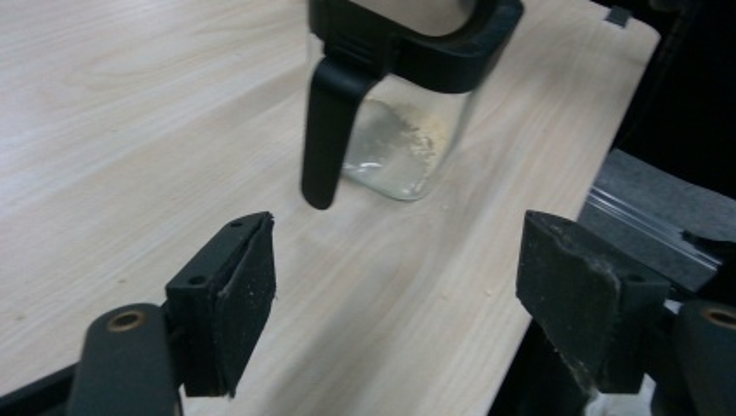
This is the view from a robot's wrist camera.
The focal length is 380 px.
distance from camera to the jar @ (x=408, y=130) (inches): 8.4
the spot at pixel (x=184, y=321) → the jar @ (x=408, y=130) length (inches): 6.7
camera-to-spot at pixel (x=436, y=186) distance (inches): 7.7
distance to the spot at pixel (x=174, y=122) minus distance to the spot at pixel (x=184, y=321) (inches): 5.2
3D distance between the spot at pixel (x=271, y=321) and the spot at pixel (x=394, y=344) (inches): 1.9
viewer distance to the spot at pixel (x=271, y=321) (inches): 5.6
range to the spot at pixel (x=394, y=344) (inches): 5.7
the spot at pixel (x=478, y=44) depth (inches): 5.0
